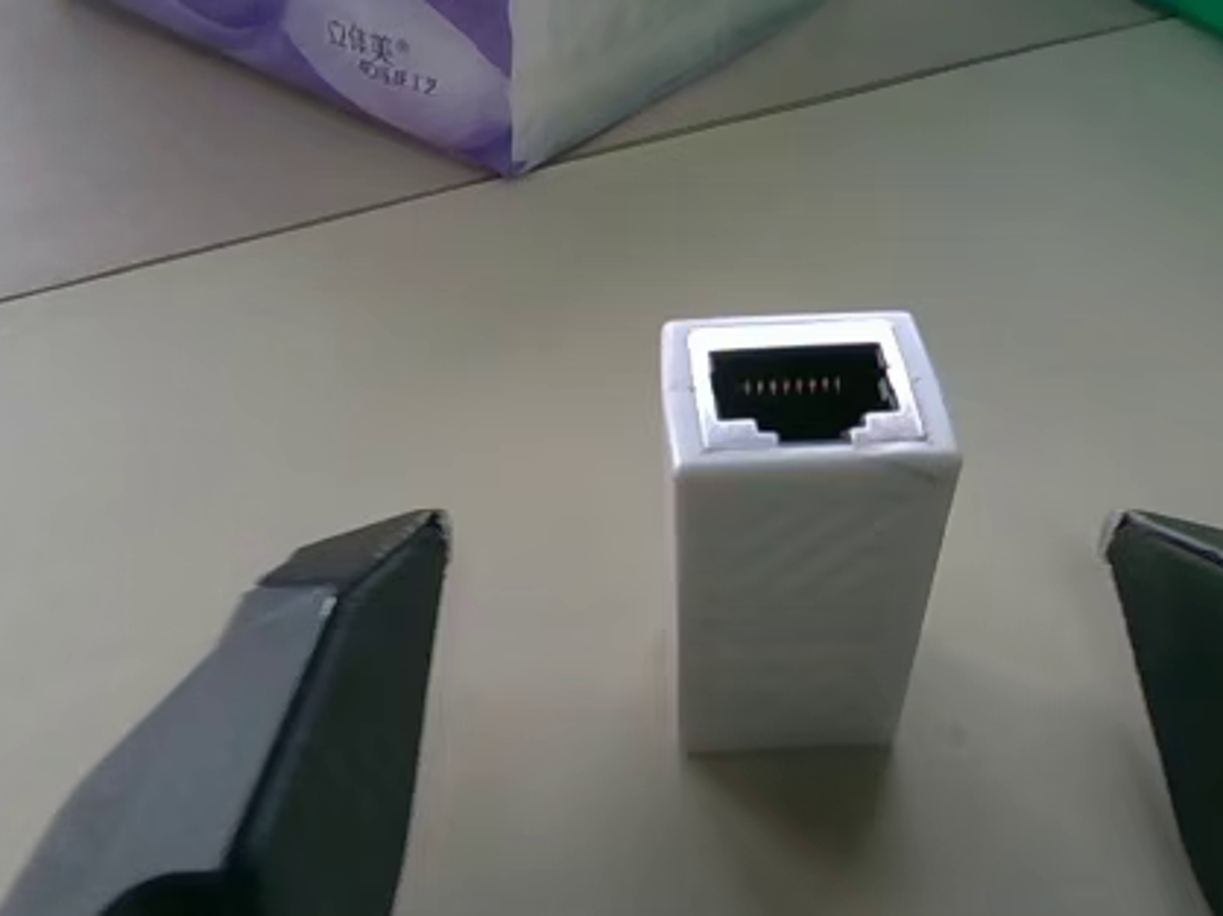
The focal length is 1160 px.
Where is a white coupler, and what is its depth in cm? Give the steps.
Location: (800, 537)
Endpoints: (675, 538), (946, 525)
Apparent size = sqrt((946 - 675)^2 + (538 - 525)^2) = 271 px
Physical size: about 2.0 cm
Distance from the camera = focal length * physical size / apparent size = 1160 * 2.0 / 271 = 8.6 cm
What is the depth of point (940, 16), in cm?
20.7
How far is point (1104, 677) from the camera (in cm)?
10.8
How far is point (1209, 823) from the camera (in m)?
0.087
